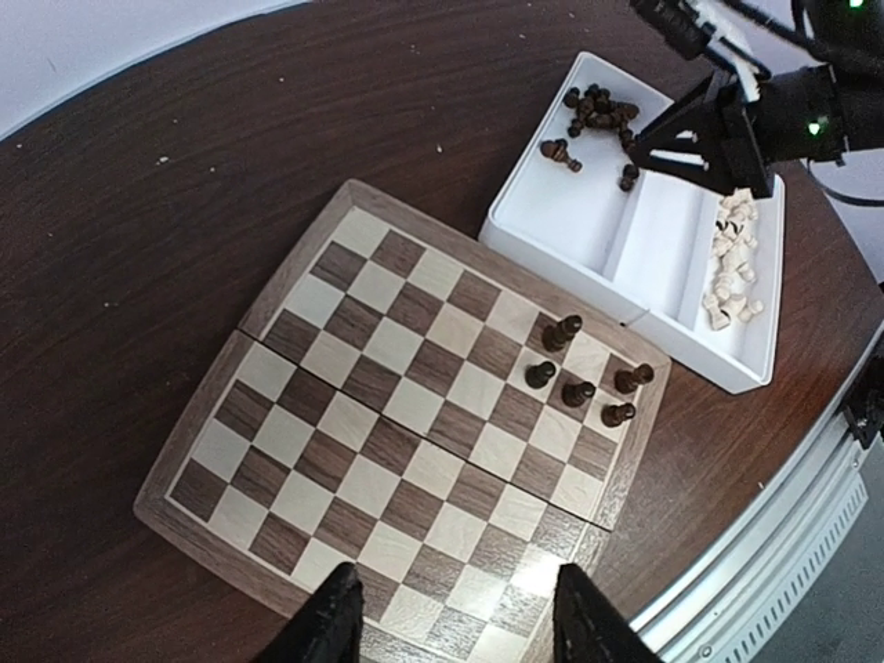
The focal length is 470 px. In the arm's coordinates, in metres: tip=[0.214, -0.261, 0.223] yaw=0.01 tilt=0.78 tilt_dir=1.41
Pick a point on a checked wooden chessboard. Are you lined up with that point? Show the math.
Checked wooden chessboard: pixel (366, 427)
Going straight down, the gripper lands at: (405, 533)
Gap right in the picture: about -0.026 m
Gap up in the picture: about 0.064 m
Picture right, in the arm's axes = (cos(yaw), sin(yaw)) = (cos(0.01), sin(0.01)) = (1.000, 0.010)
Picture up, in the arm's axes = (-sin(yaw), cos(yaw)) = (-0.010, 1.000)
Move = gap right * picture right + gap up * picture up = -0.026 * (1.000, 0.010) + 0.064 * (-0.010, 1.000) = (-0.027, 0.064) m
Target = tip + move = (0.214, -0.261) + (-0.027, 0.064) = (0.187, -0.197) m
Distance to move = sqrt((-0.027)^2 + 0.064^2) = 0.069 m
Lined up (within 0.02 m)? 0.069 >= 0.02, so no
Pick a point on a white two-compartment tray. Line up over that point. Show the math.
White two-compartment tray: pixel (560, 217)
Going straight down, the gripper lands at: (405, 533)
Gap right in the picture: about 0.121 m
Gap up in the picture: about 0.251 m
Picture right, in the arm's axes = (cos(yaw), sin(yaw)) = (cos(0.01), sin(0.01)) = (1.000, 0.010)
Picture up, in the arm's axes = (-sin(yaw), cos(yaw)) = (-0.010, 1.000)
Move = gap right * picture right + gap up * picture up = 0.121 * (1.000, 0.010) + 0.251 * (-0.010, 1.000) = (0.118, 0.252) m
Target = tip + move = (0.214, -0.261) + (0.118, 0.252) = (0.332, -0.009) m
Distance to move = sqrt(0.118^2 + 0.252^2) = 0.278 m
Already lined up (within 0.02 m)? 0.278 >= 0.02, so no
